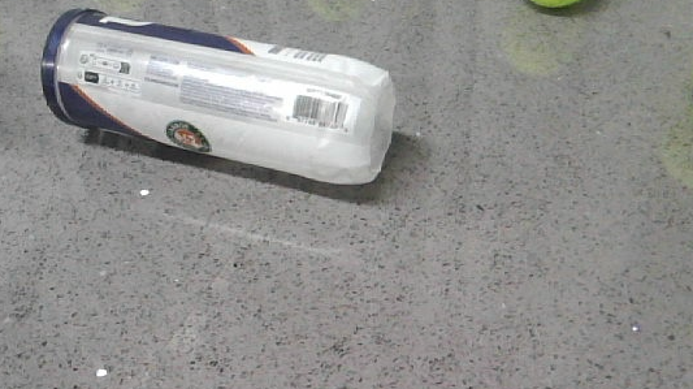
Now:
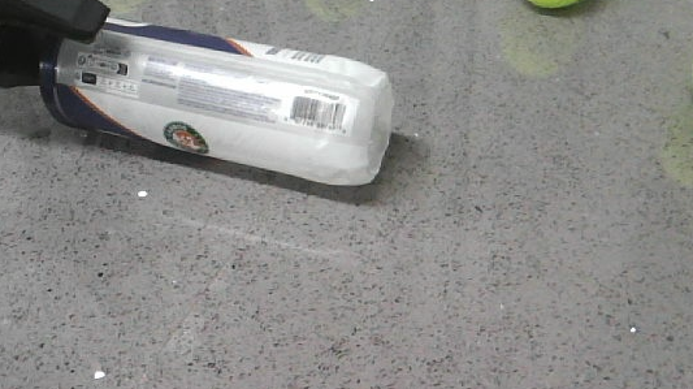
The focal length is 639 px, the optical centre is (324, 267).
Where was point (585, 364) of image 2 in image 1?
[587, 363]
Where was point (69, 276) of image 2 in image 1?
[71, 274]
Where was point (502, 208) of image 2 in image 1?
[504, 207]
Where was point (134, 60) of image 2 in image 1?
[136, 59]
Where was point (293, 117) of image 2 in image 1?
[295, 116]
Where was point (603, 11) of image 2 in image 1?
[605, 10]
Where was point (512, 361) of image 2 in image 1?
[514, 359]
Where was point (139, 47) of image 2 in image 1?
[142, 46]
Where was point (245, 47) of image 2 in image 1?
[247, 46]
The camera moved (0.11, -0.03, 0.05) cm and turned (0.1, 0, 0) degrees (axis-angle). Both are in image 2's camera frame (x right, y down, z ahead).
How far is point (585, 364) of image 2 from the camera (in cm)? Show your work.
Match in image 1: (587, 363)
Lens distortion: small
Corrected for the turn = (587, 363) rotated by (-0.1, 0, 0) degrees = (587, 364)
Disparity in x = 587 - 585 = 2 px, too small to triangulate
Estimated depth ≈ 31.8 cm
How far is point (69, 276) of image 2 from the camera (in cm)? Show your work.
Match in image 1: (71, 274)
Lens distortion: small
Corrected for the turn = (71, 274) rotated by (-0.1, 0, 0) degrees = (71, 275)
Disparity in x = 71 - 69 = 2 px, too small to triangulate
Estimated depth ≈ 36.6 cm
